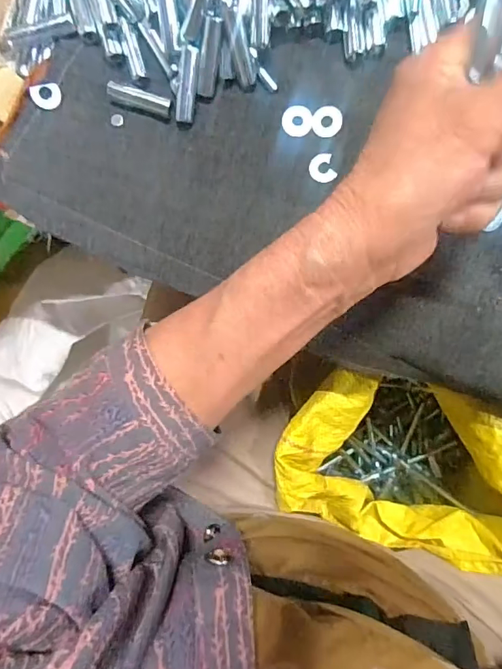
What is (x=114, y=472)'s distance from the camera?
0.23m

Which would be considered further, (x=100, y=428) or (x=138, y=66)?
(x=138, y=66)

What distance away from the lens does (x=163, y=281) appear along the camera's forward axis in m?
0.30

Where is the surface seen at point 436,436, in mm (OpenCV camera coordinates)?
(219, 120, 543)

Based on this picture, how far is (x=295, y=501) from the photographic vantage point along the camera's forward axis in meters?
0.38

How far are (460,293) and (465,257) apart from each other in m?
0.02

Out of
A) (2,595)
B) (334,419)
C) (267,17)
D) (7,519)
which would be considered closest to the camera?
(2,595)

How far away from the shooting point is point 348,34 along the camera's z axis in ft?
0.93

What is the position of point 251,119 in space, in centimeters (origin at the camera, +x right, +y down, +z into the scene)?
(0.1, -14.1, 30.2)

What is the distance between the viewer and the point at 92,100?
306mm

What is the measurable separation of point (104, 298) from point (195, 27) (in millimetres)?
417

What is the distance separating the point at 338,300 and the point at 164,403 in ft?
0.32

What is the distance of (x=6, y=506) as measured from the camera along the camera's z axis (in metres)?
0.21

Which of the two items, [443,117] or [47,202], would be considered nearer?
[443,117]

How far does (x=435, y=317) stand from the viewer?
0.941 feet

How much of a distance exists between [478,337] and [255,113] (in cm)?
20.2

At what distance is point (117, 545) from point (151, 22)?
313mm

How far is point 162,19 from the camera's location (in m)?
0.28

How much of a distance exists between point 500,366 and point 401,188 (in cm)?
16.0

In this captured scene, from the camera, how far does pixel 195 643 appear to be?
0.614 ft

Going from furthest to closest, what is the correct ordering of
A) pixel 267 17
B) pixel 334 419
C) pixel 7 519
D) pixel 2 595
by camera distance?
1. pixel 334 419
2. pixel 267 17
3. pixel 7 519
4. pixel 2 595

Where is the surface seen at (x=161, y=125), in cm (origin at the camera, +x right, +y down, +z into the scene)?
(-6.0, -14.0, 30.7)

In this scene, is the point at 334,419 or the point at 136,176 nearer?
the point at 136,176
